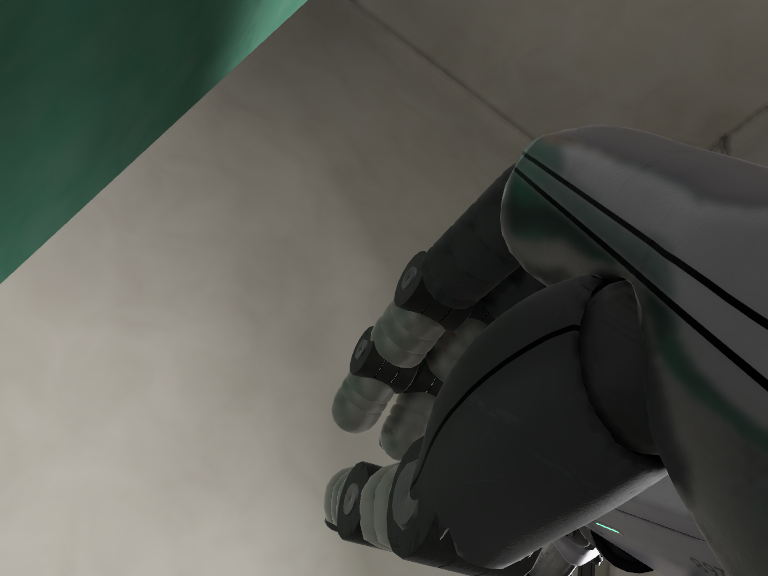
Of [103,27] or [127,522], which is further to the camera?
[127,522]

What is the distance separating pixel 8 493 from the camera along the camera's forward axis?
2.249m

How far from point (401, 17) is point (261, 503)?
4.084 m

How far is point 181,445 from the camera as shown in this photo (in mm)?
2646

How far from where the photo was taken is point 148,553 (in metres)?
2.375

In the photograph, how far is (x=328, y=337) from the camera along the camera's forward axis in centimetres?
332.7

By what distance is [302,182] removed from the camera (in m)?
3.834

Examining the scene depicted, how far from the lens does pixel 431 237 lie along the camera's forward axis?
13.728 ft

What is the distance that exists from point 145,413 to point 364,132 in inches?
99.96

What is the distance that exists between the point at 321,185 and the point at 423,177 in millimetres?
895

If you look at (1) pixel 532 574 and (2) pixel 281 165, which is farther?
(2) pixel 281 165

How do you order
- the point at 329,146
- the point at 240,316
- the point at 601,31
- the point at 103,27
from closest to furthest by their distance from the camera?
the point at 103,27, the point at 240,316, the point at 329,146, the point at 601,31

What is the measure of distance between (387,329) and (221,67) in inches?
16.53

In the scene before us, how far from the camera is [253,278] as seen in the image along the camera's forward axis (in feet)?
10.757

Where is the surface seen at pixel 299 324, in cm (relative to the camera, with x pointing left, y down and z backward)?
(43.7, 18.9, -327.5)

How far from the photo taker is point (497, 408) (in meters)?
0.082

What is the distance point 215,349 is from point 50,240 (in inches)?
34.27

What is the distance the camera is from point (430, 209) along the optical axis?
4.335m

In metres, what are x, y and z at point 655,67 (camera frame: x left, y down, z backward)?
(-2.094, -1.700, -4.880)

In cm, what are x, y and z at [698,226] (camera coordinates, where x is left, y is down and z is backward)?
(-3.4, -0.7, -6.8)

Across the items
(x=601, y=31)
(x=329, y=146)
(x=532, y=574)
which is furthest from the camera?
(x=601, y=31)

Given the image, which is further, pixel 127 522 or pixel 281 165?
pixel 281 165

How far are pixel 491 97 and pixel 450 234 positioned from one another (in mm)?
5616
